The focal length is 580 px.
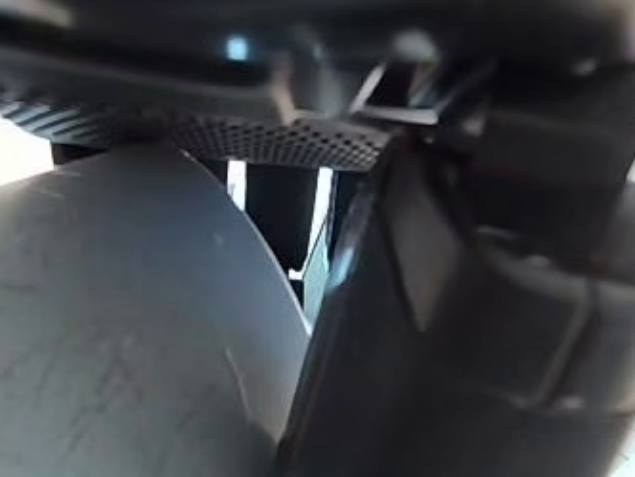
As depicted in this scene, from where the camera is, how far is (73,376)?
6.9 cm

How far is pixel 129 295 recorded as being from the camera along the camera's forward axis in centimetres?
7.5

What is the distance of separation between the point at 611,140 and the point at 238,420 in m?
0.054

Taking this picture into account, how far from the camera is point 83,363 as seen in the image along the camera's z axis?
0.231ft

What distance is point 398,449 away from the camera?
5.7 centimetres

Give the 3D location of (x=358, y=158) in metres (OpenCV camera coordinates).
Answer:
(0.006, -0.011, 0.086)

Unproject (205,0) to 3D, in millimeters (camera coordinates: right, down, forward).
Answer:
(-9, -20, 51)

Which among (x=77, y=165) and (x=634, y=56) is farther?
(x=77, y=165)

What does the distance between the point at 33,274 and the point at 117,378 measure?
0.055 ft

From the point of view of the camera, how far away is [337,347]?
0.060m

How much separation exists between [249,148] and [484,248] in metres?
0.048

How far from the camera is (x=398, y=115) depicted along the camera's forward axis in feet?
0.211

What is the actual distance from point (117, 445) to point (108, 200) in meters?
0.033

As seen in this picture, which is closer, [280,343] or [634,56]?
[634,56]

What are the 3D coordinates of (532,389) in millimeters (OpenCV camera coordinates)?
(19, 14, 52)

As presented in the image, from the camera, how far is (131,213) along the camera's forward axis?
0.080m

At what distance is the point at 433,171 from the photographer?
5.4cm

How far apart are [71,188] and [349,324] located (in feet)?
0.150

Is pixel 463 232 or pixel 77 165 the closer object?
pixel 463 232

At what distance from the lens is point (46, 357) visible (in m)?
0.069
